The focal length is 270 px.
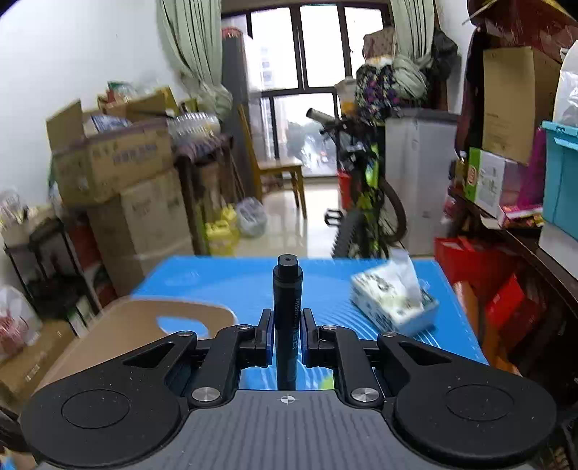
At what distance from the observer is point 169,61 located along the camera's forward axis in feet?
5.019

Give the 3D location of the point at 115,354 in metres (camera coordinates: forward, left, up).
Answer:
(0.310, 0.249, -0.143)

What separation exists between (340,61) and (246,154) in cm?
169.2

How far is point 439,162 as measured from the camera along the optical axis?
3.838 feet

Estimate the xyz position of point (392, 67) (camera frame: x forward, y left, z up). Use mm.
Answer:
(1458, -732, 1320)

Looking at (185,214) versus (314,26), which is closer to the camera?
(185,214)

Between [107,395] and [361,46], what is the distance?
3419 millimetres

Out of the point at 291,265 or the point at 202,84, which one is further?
the point at 202,84

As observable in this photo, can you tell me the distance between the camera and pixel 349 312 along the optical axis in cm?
45.0

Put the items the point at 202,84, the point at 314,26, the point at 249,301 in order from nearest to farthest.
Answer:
the point at 249,301, the point at 202,84, the point at 314,26

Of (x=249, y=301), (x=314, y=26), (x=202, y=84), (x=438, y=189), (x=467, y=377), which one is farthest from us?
(x=314, y=26)

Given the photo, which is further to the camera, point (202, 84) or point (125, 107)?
point (202, 84)

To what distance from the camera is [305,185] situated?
3073 millimetres

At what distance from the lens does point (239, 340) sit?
3.60 inches

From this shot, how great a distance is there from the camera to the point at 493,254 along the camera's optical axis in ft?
2.650

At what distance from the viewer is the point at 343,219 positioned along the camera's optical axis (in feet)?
2.463

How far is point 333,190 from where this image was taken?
2.849 meters

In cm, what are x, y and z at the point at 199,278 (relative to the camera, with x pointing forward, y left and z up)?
(59.0, 20.2, -5.3)

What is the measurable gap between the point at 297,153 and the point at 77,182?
2.683 m

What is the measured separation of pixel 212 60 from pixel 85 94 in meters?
0.927

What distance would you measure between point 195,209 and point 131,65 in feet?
4.564

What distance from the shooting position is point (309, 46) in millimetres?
2404

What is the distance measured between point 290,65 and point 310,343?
3277 mm
